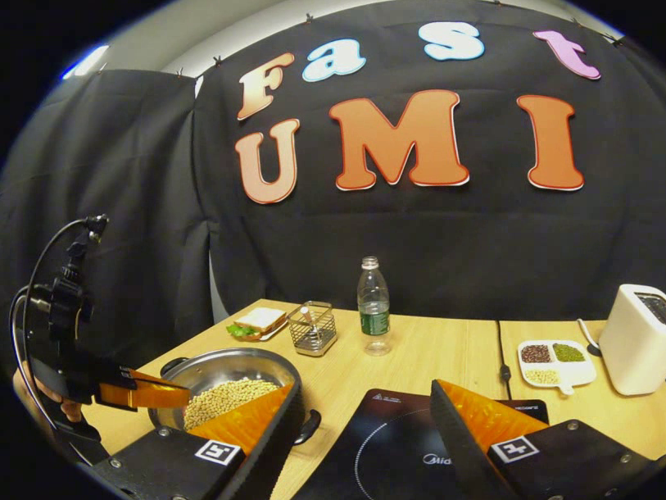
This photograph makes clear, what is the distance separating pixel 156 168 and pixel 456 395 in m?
1.221

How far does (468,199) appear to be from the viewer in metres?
0.582

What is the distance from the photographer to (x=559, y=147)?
43.7 centimetres

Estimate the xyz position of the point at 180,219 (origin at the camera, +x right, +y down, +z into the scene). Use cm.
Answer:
(-64.0, -17.1, 100.5)

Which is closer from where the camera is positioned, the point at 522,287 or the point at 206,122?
the point at 522,287

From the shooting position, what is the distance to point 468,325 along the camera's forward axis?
0.565 meters

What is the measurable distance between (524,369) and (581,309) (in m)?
0.358

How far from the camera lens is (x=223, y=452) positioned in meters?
0.056

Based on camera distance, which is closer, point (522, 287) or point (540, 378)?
point (540, 378)

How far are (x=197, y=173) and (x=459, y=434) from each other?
125.1cm

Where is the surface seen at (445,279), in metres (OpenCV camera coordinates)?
(0.294, 0.082, 0.661)

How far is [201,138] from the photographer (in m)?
0.966

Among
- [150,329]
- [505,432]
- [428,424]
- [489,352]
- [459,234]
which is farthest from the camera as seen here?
[150,329]

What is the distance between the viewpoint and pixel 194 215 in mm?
1051

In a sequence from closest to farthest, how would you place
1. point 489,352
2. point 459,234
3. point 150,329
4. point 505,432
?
point 505,432
point 489,352
point 459,234
point 150,329

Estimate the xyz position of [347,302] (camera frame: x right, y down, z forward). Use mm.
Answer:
(46, 185, 831)

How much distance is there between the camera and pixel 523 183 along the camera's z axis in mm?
507

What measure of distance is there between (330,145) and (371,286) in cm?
47.3

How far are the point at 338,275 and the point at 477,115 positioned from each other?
2.109 feet

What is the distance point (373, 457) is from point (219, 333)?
0.619 metres

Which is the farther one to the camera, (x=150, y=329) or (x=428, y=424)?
(x=150, y=329)

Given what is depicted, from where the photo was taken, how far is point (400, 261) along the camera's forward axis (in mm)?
710

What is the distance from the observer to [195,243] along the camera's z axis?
105.8 centimetres
